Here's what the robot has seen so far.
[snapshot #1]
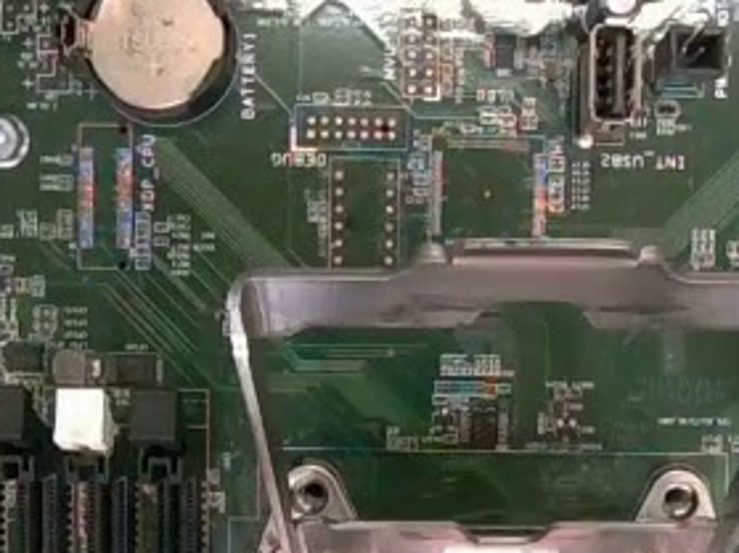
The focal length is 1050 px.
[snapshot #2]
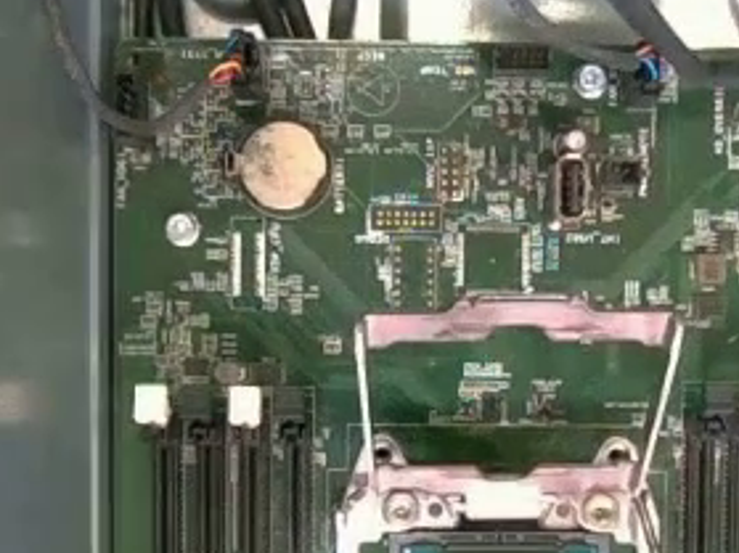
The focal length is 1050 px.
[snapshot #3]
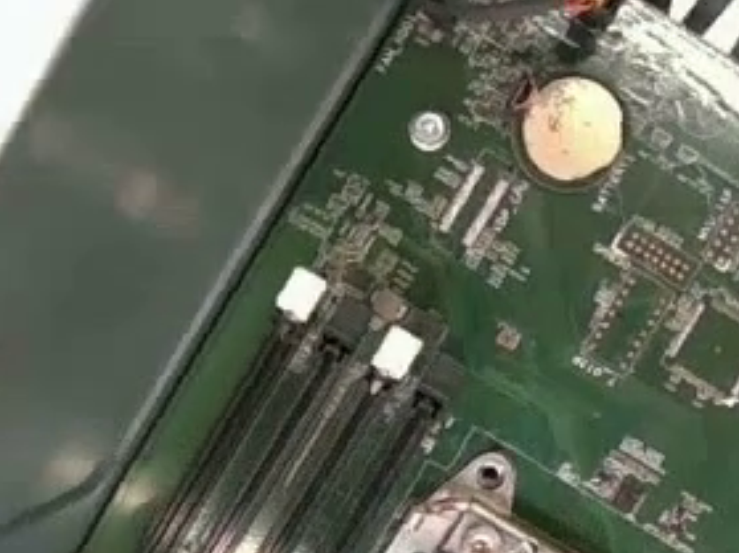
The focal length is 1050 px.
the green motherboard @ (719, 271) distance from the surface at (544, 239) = 37 mm
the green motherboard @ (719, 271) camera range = 212 mm
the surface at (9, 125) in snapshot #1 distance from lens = 164 mm
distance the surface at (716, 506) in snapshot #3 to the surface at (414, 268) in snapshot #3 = 80 mm
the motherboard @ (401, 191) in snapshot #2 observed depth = 251 mm
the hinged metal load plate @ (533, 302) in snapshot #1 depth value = 159 mm
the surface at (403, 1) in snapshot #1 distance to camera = 163 mm
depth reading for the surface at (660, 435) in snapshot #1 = 157 mm
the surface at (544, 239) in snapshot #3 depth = 214 mm
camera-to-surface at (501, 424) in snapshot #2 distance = 246 mm
